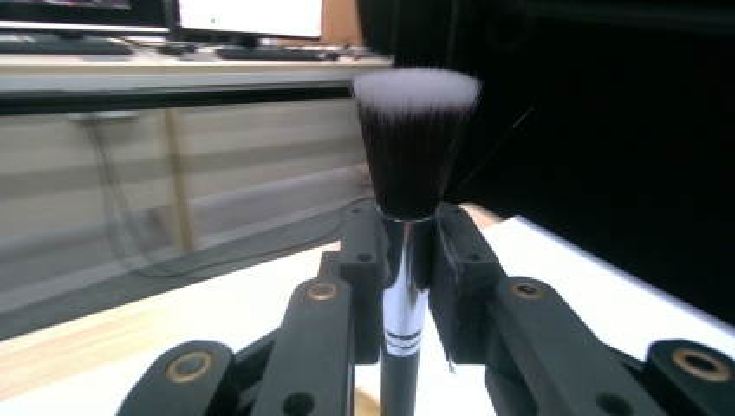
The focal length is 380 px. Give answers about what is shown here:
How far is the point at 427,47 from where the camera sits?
1332mm

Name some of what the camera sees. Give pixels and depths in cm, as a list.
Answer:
- brush [408, 215]: 8.7 cm

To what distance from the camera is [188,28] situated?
56.66 inches

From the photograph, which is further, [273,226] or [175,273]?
[273,226]

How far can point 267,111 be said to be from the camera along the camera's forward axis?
1.497 m

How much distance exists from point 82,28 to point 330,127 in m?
0.952

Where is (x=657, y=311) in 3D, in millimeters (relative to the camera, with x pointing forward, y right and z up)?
(469, 365, -130)

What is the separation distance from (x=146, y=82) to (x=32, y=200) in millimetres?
545

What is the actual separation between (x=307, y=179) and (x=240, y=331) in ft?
5.344

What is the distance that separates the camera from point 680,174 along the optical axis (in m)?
0.922

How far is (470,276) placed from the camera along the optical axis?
0.075m

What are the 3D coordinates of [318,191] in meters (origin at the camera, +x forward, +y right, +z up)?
(2.026, -0.268, 0.089)

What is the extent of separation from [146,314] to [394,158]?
1.389 feet

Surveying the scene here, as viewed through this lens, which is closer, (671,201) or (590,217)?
(671,201)

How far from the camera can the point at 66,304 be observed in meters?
1.274

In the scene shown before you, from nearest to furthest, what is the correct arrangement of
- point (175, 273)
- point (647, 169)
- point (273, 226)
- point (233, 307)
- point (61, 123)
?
point (233, 307) < point (647, 169) < point (61, 123) < point (175, 273) < point (273, 226)

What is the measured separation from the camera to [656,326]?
44.3cm

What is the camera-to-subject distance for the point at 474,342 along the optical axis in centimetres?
8.1
